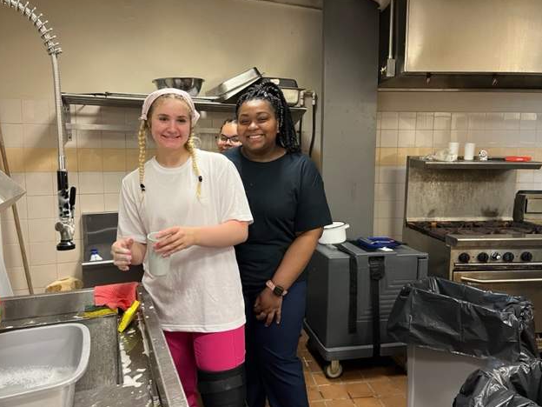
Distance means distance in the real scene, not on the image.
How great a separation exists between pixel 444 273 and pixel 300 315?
3.89 ft

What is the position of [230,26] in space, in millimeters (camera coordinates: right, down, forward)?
(-283, -1238, 2882)

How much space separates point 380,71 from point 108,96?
1.73m

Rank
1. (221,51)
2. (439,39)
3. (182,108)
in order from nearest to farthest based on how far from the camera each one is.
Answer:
(182,108) < (439,39) < (221,51)

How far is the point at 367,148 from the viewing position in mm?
2785

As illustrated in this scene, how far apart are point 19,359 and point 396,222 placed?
2.75m

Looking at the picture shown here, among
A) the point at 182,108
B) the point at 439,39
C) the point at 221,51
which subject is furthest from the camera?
the point at 221,51

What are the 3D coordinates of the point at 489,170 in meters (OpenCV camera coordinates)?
(1.61, -0.24, 3.03)

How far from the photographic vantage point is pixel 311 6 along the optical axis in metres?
2.99

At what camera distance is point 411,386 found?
1829mm

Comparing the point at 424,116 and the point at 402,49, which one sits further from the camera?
the point at 424,116

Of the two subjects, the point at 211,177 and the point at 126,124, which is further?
the point at 126,124

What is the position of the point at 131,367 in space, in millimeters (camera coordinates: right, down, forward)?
(-309, 363, 911)

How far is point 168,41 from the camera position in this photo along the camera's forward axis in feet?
9.14

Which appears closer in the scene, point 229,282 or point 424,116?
point 229,282

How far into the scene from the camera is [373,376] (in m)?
2.38

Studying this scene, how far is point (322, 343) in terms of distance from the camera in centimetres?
235

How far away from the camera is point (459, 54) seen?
7.97 ft

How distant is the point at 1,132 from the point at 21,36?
608 mm

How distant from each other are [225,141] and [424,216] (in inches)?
67.3

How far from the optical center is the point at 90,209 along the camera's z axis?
2749 mm

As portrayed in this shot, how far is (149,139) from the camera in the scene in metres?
2.72

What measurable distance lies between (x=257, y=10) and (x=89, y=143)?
4.89 ft
